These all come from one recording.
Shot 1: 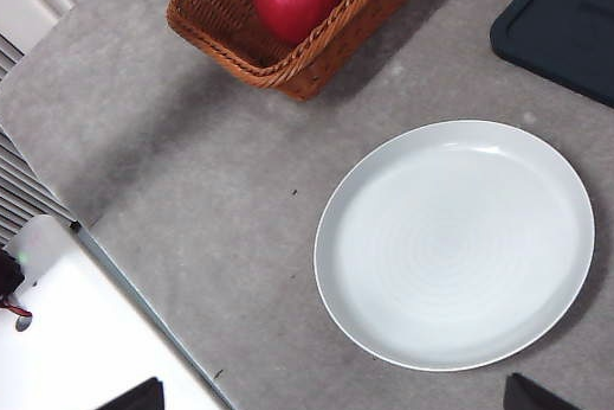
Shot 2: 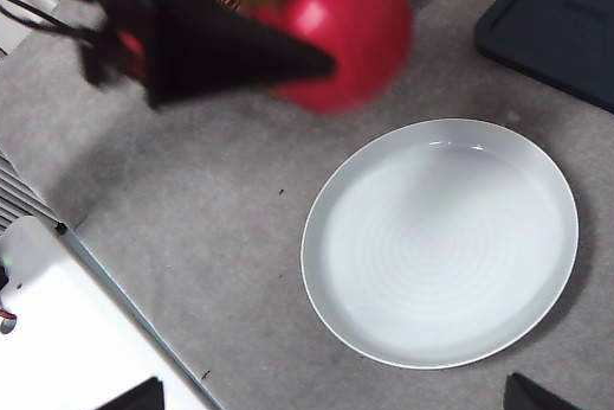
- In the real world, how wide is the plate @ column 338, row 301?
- 186 millimeters
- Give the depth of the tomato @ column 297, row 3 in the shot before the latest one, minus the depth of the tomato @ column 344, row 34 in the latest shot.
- 213 millimeters
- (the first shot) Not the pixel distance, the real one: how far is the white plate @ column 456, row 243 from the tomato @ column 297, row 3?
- 248 millimeters
